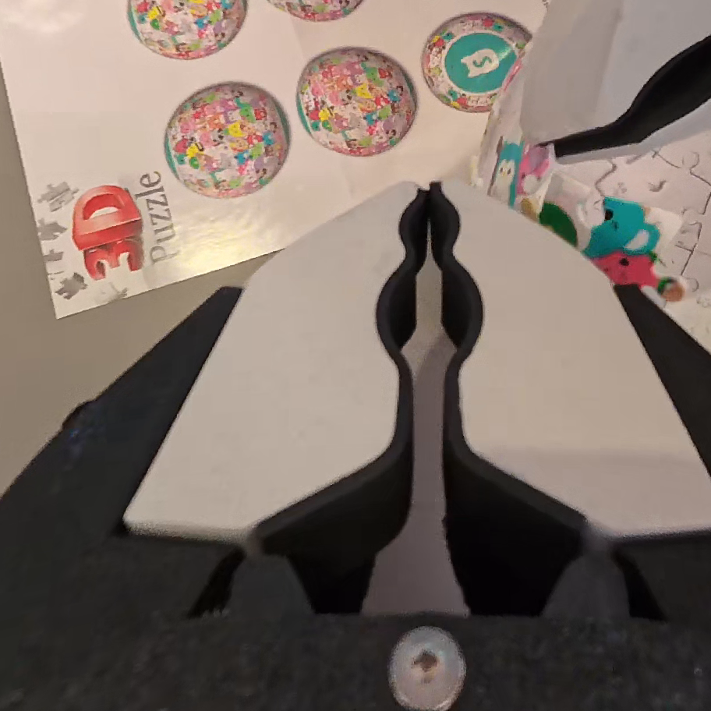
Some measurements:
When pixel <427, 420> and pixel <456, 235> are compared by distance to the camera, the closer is pixel <456, 235>.
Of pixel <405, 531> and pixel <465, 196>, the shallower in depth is pixel <465, 196>.
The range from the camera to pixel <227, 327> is 0.092 m.
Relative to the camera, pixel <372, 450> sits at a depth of 0.074 m.
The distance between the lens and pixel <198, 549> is 0.069 m.
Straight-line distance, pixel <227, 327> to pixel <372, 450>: 0.030 m.
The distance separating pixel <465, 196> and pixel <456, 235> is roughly 0.012 m.
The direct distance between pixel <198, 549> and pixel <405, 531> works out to 0.158 m.
